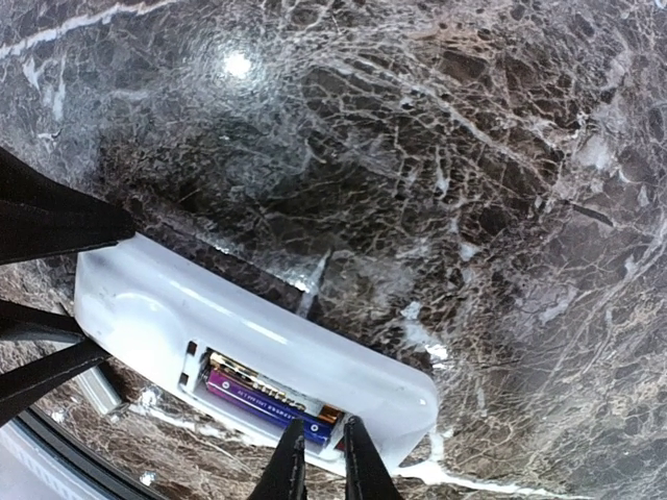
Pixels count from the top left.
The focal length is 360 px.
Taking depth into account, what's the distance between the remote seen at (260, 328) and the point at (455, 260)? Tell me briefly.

Estimated: 5.9 centimeters.

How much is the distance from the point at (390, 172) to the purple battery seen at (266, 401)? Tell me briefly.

About 7.7 centimeters apart.

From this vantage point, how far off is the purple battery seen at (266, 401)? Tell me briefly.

It's roughly 10.2 centimeters from the lens.

